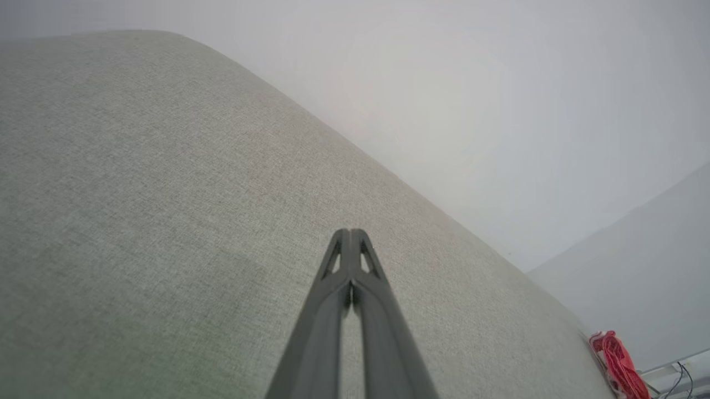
In this photo, does point (480, 321) lie less than 50 cm from the point the shot was taken from?
Answer:
Yep
Estimate, in the real 3D scene, the distance from point (480, 321) to point (532, 362).
Answer:
8.1 cm
How far into the scene is point (147, 348), counting from the camera?
Answer:
13.5 cm
Tell me the distance between point (197, 254) and point (363, 57).
Answer:
47.1 cm
